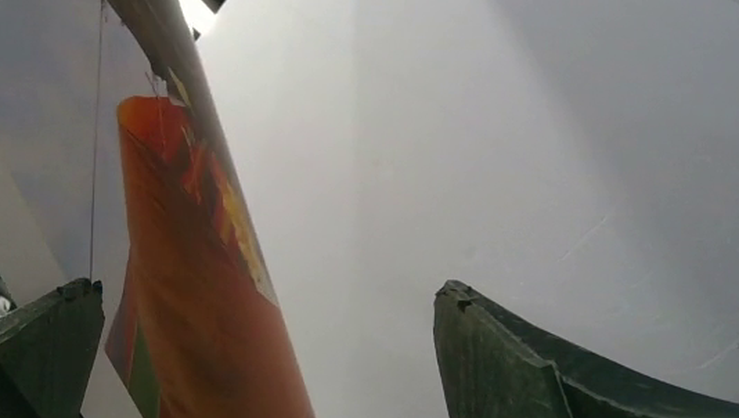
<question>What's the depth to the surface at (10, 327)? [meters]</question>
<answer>0.099 meters</answer>
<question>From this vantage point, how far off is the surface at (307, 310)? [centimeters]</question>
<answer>81.5 centimeters</answer>
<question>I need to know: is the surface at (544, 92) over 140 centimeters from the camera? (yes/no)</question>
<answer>no</answer>
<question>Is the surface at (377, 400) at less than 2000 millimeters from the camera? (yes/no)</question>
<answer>yes</answer>
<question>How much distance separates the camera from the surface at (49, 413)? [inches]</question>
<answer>4.2 inches</answer>
